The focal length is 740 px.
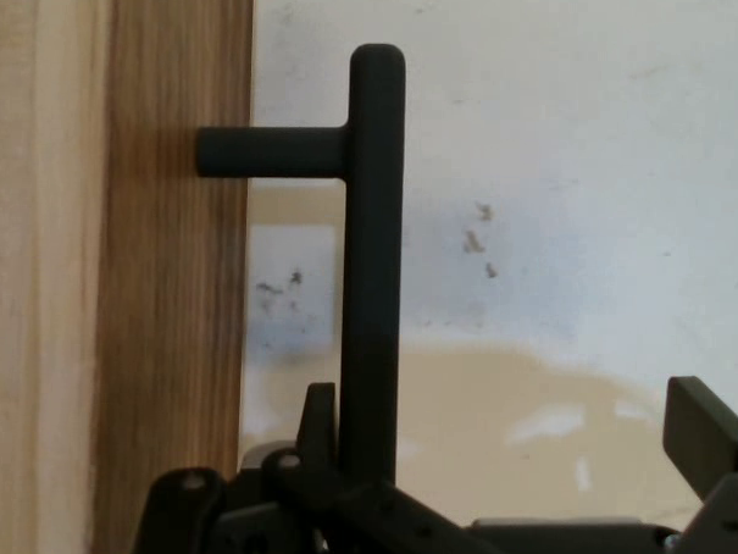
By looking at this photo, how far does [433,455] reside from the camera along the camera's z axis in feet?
0.831

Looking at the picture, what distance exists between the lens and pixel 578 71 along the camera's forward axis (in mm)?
256

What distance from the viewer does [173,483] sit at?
0.119 metres

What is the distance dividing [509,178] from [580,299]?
0.048 metres

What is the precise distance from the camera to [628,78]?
25.3 centimetres

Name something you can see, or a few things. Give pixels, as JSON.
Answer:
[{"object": "drawer", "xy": [168, 349]}, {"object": "handle", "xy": [373, 288]}]

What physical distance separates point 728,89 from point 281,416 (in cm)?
18.8

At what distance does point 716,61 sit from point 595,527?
0.195 metres

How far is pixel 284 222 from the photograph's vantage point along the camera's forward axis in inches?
10.46

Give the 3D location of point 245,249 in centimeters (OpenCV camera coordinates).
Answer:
(-4.5, -1.0, 26.6)

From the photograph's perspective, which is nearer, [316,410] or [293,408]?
[316,410]

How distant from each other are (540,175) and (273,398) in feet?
0.399

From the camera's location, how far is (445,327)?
0.256 meters

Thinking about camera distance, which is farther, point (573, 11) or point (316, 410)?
point (573, 11)

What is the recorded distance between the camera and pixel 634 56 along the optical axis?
25.4 centimetres

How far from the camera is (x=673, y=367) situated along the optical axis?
0.804ft

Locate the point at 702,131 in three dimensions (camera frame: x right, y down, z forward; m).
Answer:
(0.111, -0.049, 0.249)
